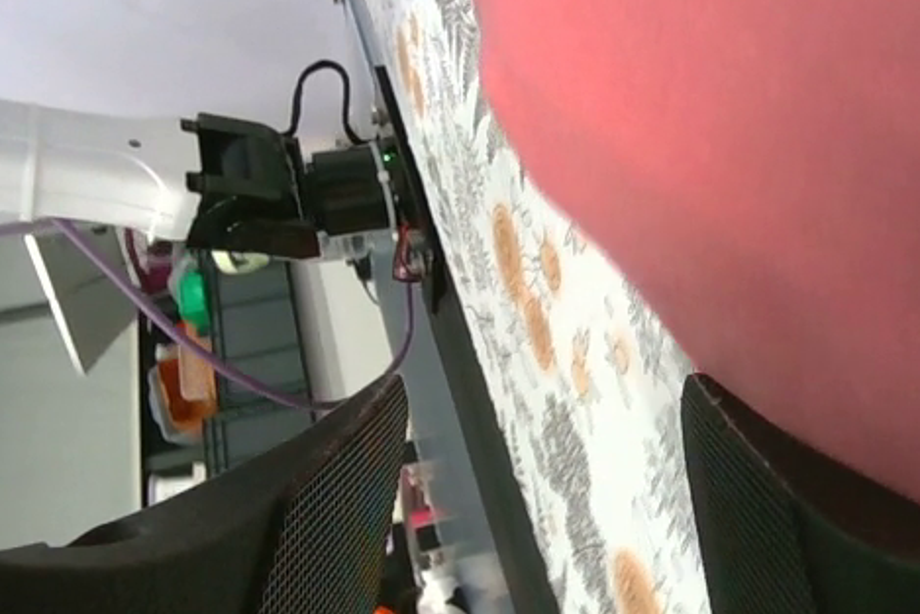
1. Which way to the pink cloth at (838, 65) from the tool tip, left or right?
right
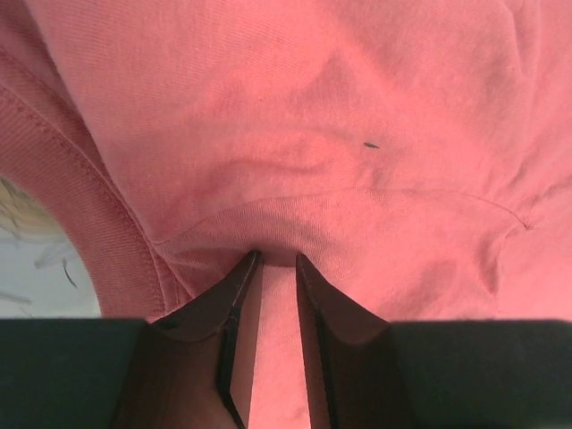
2. Which way to the pink cloth at (189, 134) from the tool tip, left or right?
left
